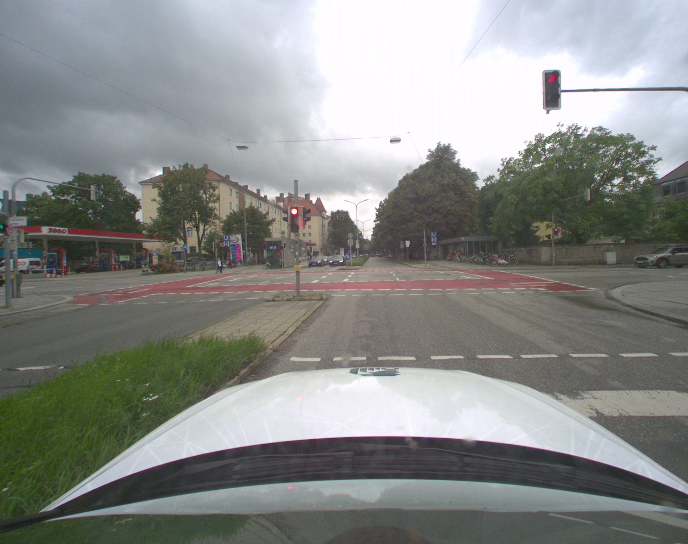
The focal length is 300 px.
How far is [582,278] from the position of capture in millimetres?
14781

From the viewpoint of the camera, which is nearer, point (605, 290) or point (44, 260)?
point (605, 290)

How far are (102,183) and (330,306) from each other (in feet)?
236

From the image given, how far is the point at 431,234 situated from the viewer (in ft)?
154

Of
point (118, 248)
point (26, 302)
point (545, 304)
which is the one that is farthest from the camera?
point (118, 248)

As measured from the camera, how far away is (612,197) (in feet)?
78.4

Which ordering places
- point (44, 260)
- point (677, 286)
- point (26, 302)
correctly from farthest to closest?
point (44, 260) → point (26, 302) → point (677, 286)

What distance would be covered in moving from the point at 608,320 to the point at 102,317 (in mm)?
13024

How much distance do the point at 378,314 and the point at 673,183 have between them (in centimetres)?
5242

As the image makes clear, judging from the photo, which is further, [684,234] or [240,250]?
[240,250]

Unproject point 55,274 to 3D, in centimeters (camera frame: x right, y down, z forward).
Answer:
(-3422, 11, 3964)

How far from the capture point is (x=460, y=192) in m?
46.8

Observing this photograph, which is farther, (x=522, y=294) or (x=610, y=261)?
(x=610, y=261)

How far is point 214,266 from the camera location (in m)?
34.2

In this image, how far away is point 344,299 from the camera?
10160 mm

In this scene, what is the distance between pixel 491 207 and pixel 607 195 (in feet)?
39.7

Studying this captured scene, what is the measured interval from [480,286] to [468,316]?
21.2 feet

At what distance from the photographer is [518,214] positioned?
28.6 metres

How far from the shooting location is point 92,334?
281 inches

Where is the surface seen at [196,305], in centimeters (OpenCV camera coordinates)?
(-486, 107, 1069)

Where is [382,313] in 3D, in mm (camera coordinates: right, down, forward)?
(1041, 1048, 7836)

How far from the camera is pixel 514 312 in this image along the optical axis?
23.9 feet

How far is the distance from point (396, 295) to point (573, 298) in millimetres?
5623
